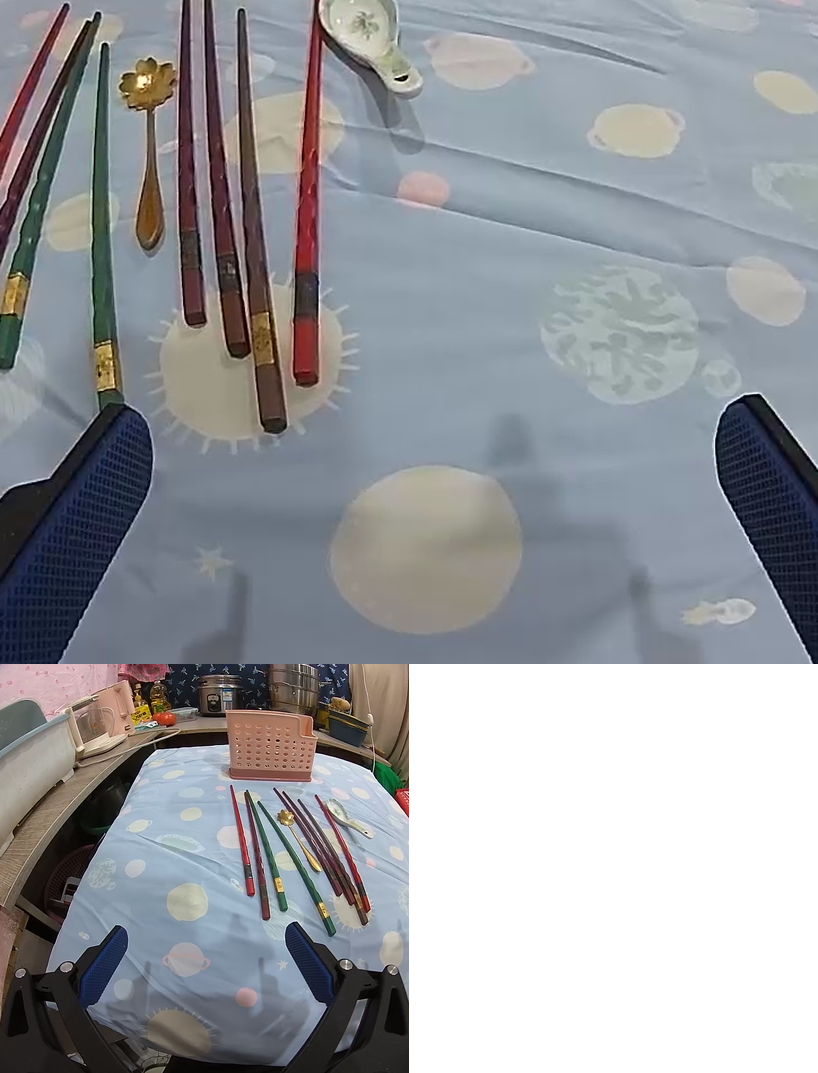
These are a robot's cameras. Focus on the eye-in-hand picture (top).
Tell me whether the blue planet-print tablecloth at (x=603, y=193) is closer to the camera than the white ceramic spoon at (x=364, y=30). Answer: Yes
How far back from the lens is point (x=91, y=317)? Answer: 9.2 inches
From the blue planet-print tablecloth at (x=603, y=193), how far is the white ceramic spoon at (x=364, y=30)? Answer: 5.8 inches
is the gold flower spoon at (x=148, y=145) further away than 30 inches from cam Answer: No
